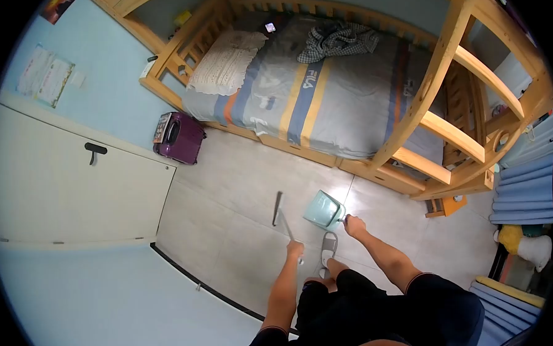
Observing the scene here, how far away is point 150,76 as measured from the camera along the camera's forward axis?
975 millimetres

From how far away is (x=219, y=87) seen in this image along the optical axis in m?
1.263

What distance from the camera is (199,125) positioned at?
1.761 metres

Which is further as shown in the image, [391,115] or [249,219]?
[249,219]

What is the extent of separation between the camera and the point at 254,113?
1209 millimetres

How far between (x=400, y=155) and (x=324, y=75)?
29.68 inches

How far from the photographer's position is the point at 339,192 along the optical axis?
137.0 centimetres

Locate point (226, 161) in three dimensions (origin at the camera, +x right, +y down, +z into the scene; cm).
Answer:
(-42.7, -9.8, 158.4)

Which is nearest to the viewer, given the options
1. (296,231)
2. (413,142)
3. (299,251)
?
(299,251)

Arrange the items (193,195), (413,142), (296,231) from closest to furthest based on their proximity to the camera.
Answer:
(413,142)
(296,231)
(193,195)

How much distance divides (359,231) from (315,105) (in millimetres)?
802

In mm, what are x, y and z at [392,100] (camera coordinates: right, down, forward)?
(731, -469, 978)

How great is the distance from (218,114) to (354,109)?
0.912m

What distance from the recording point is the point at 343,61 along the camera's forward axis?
1.136 meters

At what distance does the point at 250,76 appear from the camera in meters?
1.251

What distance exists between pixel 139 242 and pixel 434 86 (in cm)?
232.2

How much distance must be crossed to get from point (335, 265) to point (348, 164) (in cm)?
66.0

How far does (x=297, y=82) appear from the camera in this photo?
1.161m

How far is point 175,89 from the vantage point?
1256mm

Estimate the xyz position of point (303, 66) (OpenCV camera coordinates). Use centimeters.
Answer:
(18.9, -75.0, 118.2)

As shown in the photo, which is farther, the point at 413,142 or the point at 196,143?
the point at 196,143

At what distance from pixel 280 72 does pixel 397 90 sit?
81.0cm

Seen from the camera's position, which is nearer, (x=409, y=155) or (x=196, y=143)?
(x=409, y=155)
